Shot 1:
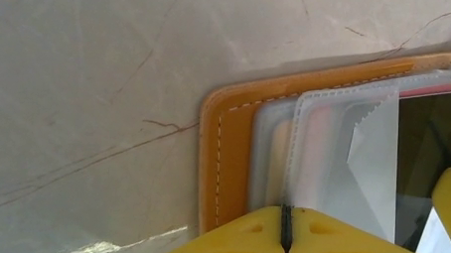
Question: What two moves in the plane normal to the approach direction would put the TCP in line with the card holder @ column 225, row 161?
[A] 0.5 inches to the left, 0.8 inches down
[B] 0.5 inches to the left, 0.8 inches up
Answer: B

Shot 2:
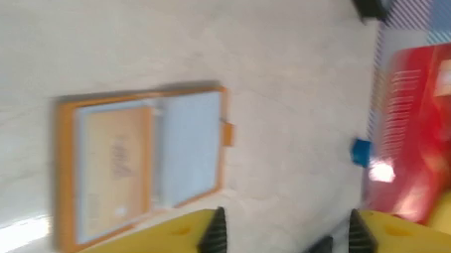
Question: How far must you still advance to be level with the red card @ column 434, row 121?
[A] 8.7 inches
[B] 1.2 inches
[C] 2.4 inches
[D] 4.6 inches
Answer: B

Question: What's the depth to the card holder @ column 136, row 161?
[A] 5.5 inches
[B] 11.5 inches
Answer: B

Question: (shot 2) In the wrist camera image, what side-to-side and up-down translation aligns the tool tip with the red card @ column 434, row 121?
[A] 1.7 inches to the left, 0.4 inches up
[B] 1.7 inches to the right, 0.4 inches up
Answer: B

